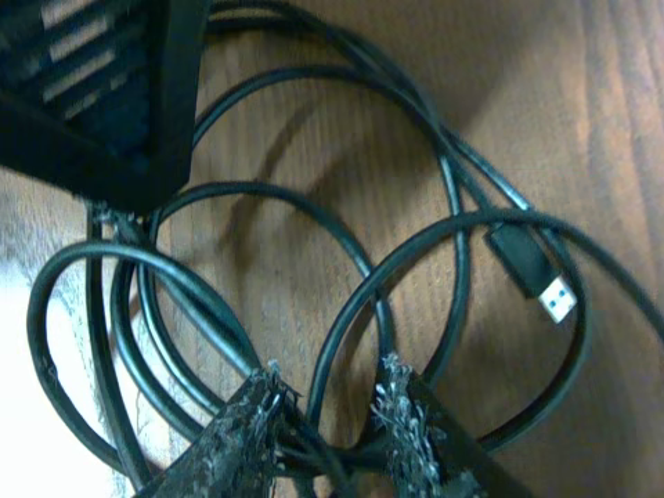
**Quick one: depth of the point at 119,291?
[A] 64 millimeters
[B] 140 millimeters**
[B] 140 millimeters

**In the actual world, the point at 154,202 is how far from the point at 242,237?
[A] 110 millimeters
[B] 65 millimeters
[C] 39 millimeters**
[B] 65 millimeters

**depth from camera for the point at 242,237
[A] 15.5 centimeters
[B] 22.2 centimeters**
[A] 15.5 centimeters

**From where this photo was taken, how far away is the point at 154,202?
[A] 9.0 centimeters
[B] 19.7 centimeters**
[A] 9.0 centimeters

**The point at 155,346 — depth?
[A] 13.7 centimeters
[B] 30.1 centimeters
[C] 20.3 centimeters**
[A] 13.7 centimeters

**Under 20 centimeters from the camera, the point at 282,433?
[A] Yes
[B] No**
[A] Yes

